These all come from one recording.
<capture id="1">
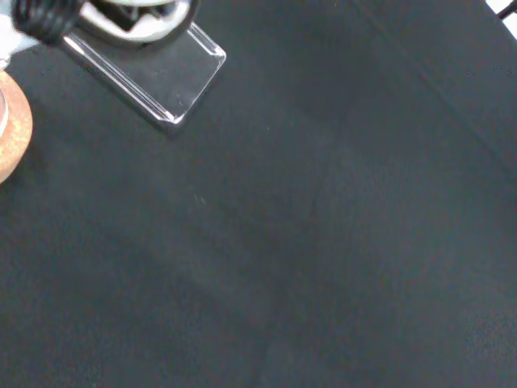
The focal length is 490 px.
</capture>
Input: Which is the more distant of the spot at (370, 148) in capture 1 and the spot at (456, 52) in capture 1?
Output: spot at (456, 52) in capture 1
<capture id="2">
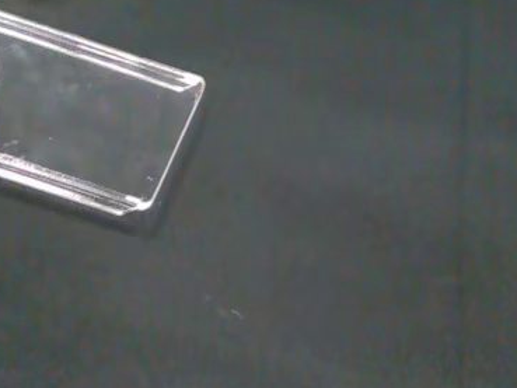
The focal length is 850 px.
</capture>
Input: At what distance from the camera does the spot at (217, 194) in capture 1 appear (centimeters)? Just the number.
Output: 38.1
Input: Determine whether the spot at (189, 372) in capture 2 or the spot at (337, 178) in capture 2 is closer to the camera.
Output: spot at (189, 372) in capture 2
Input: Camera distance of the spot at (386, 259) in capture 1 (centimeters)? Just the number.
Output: 47.8
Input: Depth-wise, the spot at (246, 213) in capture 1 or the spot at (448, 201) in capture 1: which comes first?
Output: spot at (246, 213) in capture 1
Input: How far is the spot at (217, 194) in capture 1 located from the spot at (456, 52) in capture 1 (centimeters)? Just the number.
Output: 49.7
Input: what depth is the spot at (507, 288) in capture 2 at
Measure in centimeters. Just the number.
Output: 38.8
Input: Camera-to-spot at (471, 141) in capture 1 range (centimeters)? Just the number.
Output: 65.8
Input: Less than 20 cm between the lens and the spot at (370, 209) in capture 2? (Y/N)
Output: N.
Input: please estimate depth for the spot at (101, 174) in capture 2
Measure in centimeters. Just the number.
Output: 38.1
